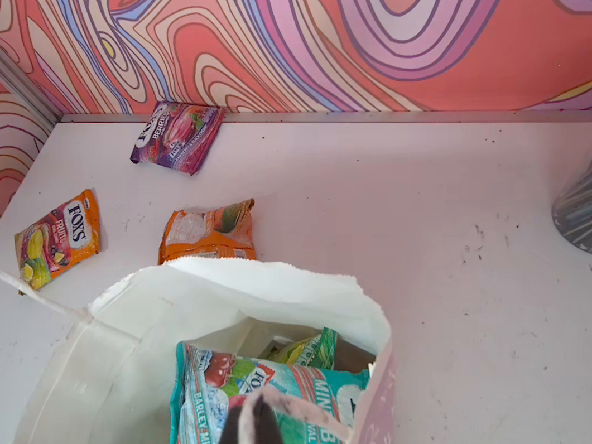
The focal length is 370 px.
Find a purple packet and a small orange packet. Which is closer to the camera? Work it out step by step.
Purple packet: at (173, 143), depth ≈ 63.4 cm
Small orange packet: at (200, 233), depth ≈ 51.9 cm
Compare the depths: 51.9 < 63.4
Answer: small orange packet
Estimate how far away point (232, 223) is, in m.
0.51
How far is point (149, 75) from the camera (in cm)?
68.3
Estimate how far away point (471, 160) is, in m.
0.48
